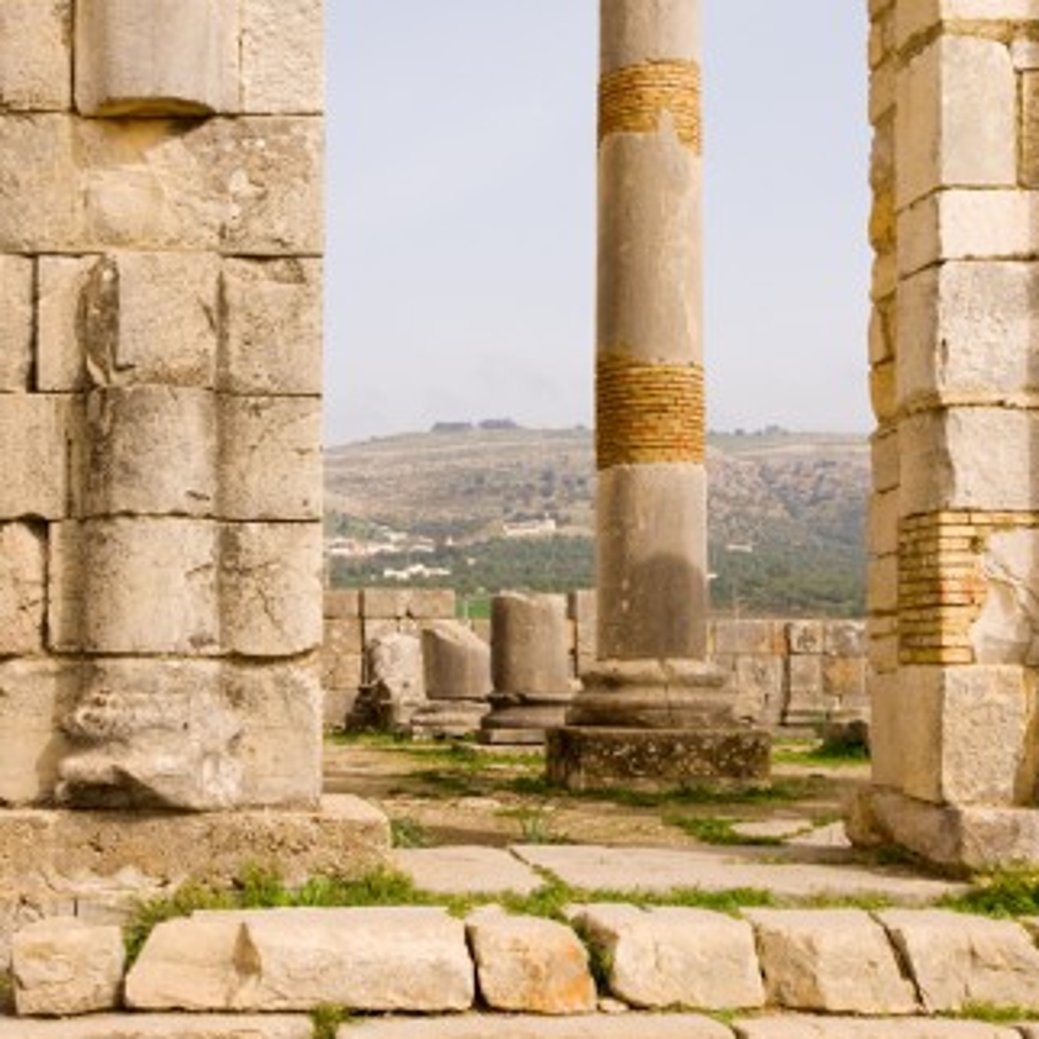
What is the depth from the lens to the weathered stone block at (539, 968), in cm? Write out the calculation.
Opposite edges: (472, 961), (590, 961)
True size across the line of sight ~ 33.0 cm
Size in the image = 590 - 472 = 118 px
Focal length ~ 2590 px
Distance = focal length * true size / size in the image = 2590 * 33.0 / 118 = 724.3 cm
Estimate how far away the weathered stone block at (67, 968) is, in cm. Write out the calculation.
Opposite edges: (10, 967), (124, 967)
True size across the line of sight ~ 31.7 cm
Size in the image = 124 - 10 = 114 px
Distance = focal length * true size / size in the image = 2590 * 31.7 / 114 = 720.2 cm
